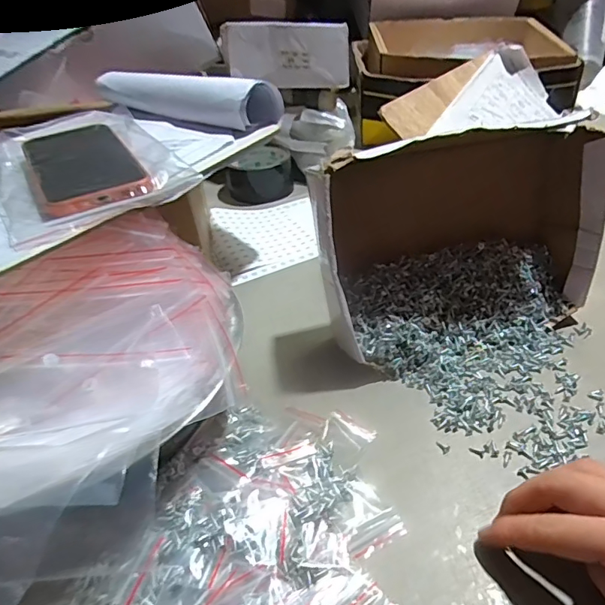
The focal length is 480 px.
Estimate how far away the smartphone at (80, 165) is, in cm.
39.0
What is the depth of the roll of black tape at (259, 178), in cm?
67.1
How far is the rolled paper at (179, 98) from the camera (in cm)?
48.4
